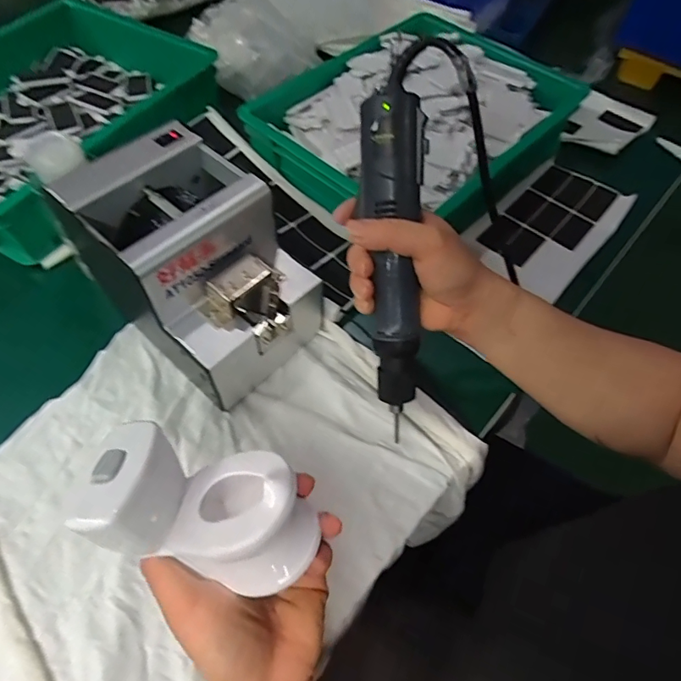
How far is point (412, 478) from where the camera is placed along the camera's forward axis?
39.9cm

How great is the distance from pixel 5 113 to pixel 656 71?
91.83 inches

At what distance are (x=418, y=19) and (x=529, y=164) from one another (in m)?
0.257

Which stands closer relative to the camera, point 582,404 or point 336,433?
point 582,404

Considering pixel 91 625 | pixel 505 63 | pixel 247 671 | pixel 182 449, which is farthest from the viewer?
pixel 505 63

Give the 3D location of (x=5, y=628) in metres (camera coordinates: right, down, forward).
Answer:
(-0.228, 0.196, 0.326)

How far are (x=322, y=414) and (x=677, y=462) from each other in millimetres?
284

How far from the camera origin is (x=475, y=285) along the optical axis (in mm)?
348

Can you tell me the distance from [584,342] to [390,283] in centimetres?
15.5

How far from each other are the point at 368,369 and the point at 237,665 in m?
0.250

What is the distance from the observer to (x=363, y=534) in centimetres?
37.4

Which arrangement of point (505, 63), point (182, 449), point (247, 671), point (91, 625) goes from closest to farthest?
point (247, 671)
point (91, 625)
point (182, 449)
point (505, 63)

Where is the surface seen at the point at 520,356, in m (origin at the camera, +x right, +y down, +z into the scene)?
(0.137, 0.012, 0.365)

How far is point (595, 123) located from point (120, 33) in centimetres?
63.9

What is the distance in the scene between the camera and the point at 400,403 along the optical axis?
1.275 feet

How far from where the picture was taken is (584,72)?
1.973 m

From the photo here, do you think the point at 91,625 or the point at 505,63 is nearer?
the point at 91,625

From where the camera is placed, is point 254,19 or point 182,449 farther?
point 254,19

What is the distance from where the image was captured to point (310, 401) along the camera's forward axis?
0.436m

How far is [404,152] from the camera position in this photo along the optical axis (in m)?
0.336

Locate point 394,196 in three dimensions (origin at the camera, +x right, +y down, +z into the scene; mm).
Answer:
(38, -102, 341)

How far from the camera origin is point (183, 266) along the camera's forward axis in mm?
351

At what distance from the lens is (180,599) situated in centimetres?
26.8
